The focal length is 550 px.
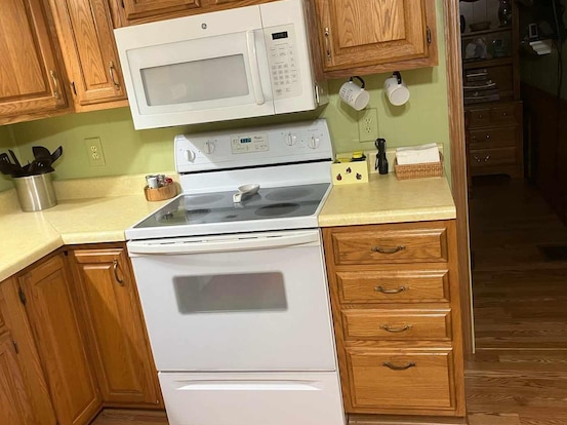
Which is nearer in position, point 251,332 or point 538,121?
point 251,332

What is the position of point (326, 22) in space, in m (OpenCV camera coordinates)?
(0.16, -0.71, 2.04)

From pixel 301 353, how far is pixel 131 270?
72 centimetres

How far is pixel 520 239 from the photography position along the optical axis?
12.9 feet

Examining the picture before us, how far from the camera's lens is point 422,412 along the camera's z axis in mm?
2082

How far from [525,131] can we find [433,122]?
3607 mm

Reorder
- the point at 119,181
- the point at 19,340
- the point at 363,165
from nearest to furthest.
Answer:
the point at 19,340 → the point at 363,165 → the point at 119,181

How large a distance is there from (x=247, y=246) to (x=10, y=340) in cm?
86

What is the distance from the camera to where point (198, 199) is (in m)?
2.40

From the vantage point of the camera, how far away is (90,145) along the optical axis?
2.71 m

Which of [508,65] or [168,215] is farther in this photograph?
[508,65]

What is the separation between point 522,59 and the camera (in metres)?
5.53

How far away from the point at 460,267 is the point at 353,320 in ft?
2.26

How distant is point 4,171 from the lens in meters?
2.54

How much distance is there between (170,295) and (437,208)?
3.37ft

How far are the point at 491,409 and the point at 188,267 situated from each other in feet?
4.35

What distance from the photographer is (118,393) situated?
2.33 metres

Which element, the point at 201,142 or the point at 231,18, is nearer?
the point at 231,18

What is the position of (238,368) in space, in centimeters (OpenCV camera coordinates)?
(-17, 60, 212)

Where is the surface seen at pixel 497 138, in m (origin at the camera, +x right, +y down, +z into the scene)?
(2.13, -0.74, 5.45)

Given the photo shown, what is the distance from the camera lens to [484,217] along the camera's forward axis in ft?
14.8

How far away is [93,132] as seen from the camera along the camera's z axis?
8.83 feet

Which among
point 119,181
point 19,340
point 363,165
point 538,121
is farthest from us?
point 538,121
